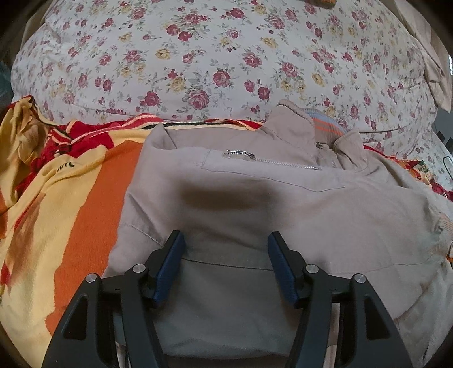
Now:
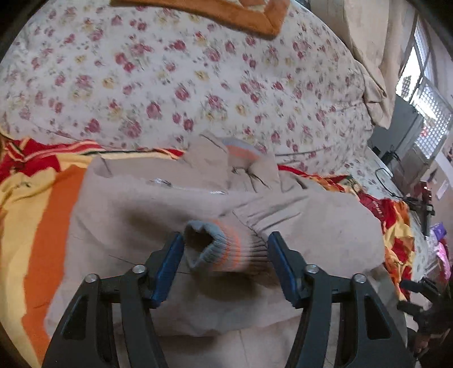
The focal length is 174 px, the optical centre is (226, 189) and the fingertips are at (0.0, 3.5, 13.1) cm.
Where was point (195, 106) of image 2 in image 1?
[269, 73]
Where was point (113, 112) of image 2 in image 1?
[174, 82]
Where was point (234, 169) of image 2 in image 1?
[319, 145]
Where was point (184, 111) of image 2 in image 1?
[257, 78]
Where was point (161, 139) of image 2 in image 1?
[234, 109]
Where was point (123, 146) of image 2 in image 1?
[189, 118]
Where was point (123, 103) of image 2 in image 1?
[185, 72]
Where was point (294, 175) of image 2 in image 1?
[378, 155]
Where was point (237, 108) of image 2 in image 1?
[314, 77]
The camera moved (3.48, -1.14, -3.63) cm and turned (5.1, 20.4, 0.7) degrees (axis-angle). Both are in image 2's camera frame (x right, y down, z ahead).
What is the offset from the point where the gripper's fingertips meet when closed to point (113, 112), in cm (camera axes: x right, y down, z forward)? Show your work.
Same point in image 1: (174, 82)
Lens distortion: noticeable, but triangulation still works here
Corrected for the turn = (174, 82) rotated by (-5.1, -20.4, -0.7) degrees = (99, 85)
Disparity in y = 85 − 112 = -27 px
Pixels from centre = 85 − 189 = -104 px
Depth = (focal length × move down − pixels from centre × move ahead) ÷ disparity = (174 × (-1.14) − (-104) × (-3.63)) ÷ (-27) = (-198.36 − 377.52) ÷ (-27) = -575.88 ÷ (-27) = 21.3 cm
Right of the camera ≈ -17.9 cm
Down from the camera ≈ -12.2 cm
From the fingertips = (right, down, depth) − fingertips = (-17.9, -12.2, 21.3) − (0.0, 3.5, 13.1) = (-17.9, -15.7, 8.2) cm
If I closed now, would that point be between the fingertips? no
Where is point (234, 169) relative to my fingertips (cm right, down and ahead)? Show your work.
Same point in image 1: (319, 145)
Lens distortion: too large to triangulate
Depth ≈ 29.9 cm
Right of the camera = (x − centre x) × depth ÷ focal length = (234 − 226) × 29.9 ÷ 174 = 1.4 cm
Down from the camera = (y − centre y) × depth ÷ focal length = (169 − 189) × 29.9 ÷ 174 = -3.4 cm
From the fingertips = (right, down, depth) − fingertips = (1.4, -3.4, 29.9) − (0.0, 3.5, 13.1) = (1.4, -6.9, 16.8) cm
If I closed now, would that point be between the fingertips? no
